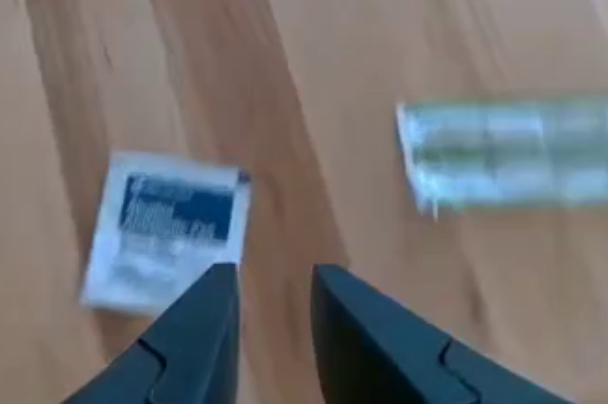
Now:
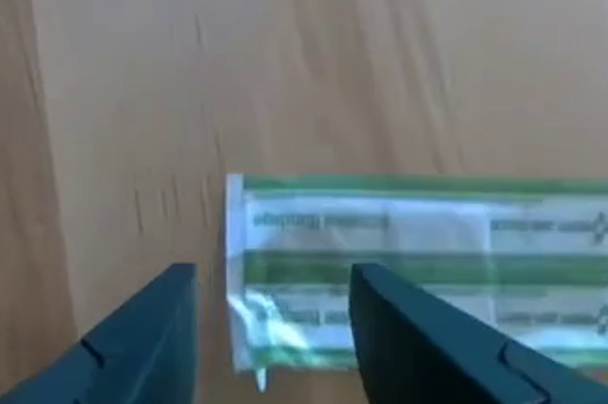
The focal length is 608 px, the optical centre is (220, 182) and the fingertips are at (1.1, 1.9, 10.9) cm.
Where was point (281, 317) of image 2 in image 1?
[437, 181]
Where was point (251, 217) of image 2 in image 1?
[413, 127]
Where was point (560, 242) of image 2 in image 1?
[581, 124]
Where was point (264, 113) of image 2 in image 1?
[410, 66]
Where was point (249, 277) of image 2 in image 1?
[417, 158]
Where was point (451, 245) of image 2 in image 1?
[521, 136]
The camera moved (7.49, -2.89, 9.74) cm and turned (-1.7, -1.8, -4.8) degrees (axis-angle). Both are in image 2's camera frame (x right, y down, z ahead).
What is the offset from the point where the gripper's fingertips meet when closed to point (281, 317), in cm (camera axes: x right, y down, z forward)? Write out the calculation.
Same point in image 1: (437, 181)
Lens distortion: small
Without the rotation = (437, 181) rotated by (1.7, 1.8, 4.8) degrees = (459, 182)
Disparity in x = 459 - 281 = 178 px
Pixels from centre = 459 - 220 = 239 px
Depth = (focal length * move right - pixels from centre * move ahead) / disparity = (608 * 7.49 - 239 * 9.74) / 178 = (4553.92 - 2327.86) / 178 = 2226.06 / 178 = 12.5 cm
Right of the camera = (x - centre x) * depth / focal length = (281 - 220) * 12.5 / 608 = 1.3 cm
Down from the camera = (y - centre y) * depth / focal length = (317 - 182) * 12.5 / 608 = 2.8 cm
Offset = (right, down, depth) - fingertips = (1.3, 2.8, 12.5) - (1.1, 1.9, 10.9) = (0.2, 0.9, 1.6) cm
Between the fingers? maybe
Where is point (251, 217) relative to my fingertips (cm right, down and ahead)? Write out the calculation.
Same point in image 1: (413, 127)
Lens distortion: small
Without the rotation = (413, 127) rotated by (1.7, 1.8, 4.8) degrees = (440, 125)
Disparity in x = 440 - 251 = 189 px
Pixels from centre = 440 - 220 = 220 px
Depth = (focal length * move right - pixels from centre * move ahead) / disparity = (608 * 7.49 - 220 * 9.74) / 189 = (4553.92 - 2142.8) / 189 = 2411.12 / 189 = 12.8 cm
Right of the camera = (x - centre x) * depth / focal length = (251 - 220) * 12.8 / 608 = 0.7 cm
Down from the camera = (y - centre y) * depth / focal length = (217 - 182) * 12.8 / 608 = 0.7 cm
Offset = (right, down, depth) - fingertips = (0.7, 0.7, 12.8) - (1.1, 1.9, 10.9) = (-0.4, -1.2, 1.9) cm
Between the fingers? no
